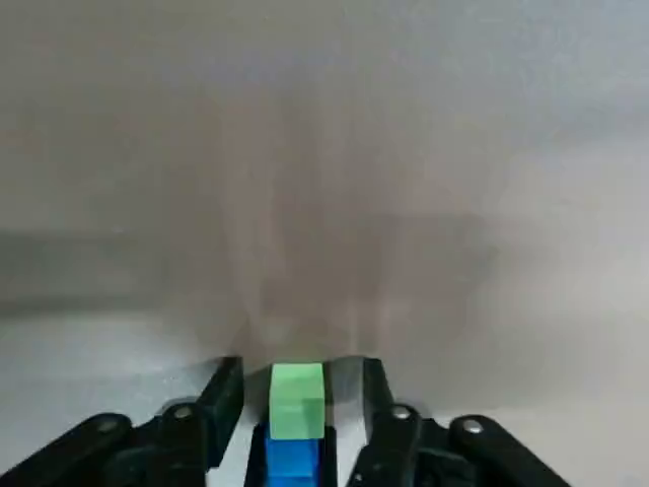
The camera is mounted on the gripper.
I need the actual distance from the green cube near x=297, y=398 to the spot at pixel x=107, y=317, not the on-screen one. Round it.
Around 7 centimetres.
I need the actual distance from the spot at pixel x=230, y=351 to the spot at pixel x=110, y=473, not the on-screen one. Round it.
Around 6 centimetres.
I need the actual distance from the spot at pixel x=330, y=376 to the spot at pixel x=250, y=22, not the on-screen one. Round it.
Around 13 centimetres.
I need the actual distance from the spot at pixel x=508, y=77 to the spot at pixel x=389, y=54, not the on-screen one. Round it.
Around 4 centimetres.
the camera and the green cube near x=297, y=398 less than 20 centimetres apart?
Yes.
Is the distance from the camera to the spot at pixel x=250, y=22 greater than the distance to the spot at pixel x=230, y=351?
No.
